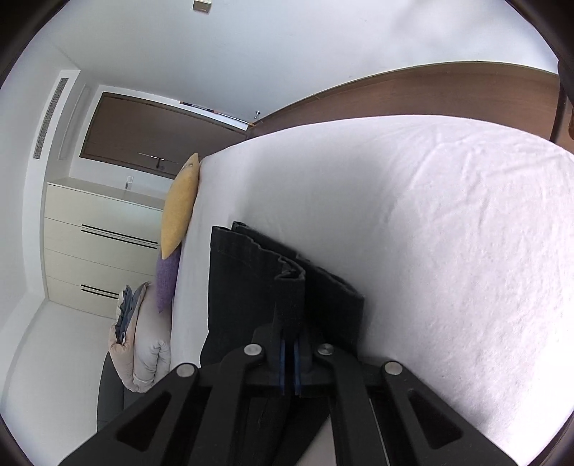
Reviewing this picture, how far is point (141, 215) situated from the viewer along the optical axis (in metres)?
2.526

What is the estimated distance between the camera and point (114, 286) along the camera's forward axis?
251.3 cm

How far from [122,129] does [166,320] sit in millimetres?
3285

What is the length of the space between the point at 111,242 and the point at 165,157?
5.113 ft

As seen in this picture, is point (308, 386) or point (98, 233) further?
point (98, 233)

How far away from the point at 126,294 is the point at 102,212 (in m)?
1.897

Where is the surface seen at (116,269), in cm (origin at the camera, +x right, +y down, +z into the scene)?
(-249.0, 27.5, 248.3)

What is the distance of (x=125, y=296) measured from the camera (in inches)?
48.59

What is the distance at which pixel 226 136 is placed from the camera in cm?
325.2

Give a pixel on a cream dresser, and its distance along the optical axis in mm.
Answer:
(100, 244), 2299 mm

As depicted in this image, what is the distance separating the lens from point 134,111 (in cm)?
238.6

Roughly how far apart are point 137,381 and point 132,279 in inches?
84.38

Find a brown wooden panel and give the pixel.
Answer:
(430, 93)

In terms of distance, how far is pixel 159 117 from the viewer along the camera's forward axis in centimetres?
264.9

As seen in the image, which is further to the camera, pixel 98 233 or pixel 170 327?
pixel 98 233

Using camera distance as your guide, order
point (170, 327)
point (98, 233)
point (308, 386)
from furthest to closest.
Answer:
point (98, 233) → point (170, 327) → point (308, 386)

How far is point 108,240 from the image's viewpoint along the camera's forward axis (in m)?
2.354

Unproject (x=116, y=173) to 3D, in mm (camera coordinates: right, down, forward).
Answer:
(-2644, -1180, 2492)

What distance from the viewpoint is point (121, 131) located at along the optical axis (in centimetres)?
238.8

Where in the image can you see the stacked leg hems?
[244, 286]
